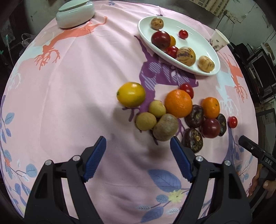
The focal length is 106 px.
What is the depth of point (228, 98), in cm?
22.3
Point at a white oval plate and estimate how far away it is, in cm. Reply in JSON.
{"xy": [198, 43], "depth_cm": 26.8}
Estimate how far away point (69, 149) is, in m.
0.129
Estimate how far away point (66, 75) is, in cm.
16.3
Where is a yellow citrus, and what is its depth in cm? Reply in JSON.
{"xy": [130, 94], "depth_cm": 14.3}
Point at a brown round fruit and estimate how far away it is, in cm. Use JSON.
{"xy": [165, 127], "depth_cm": 13.7}
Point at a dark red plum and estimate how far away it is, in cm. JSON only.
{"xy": [210, 128], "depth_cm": 15.1}
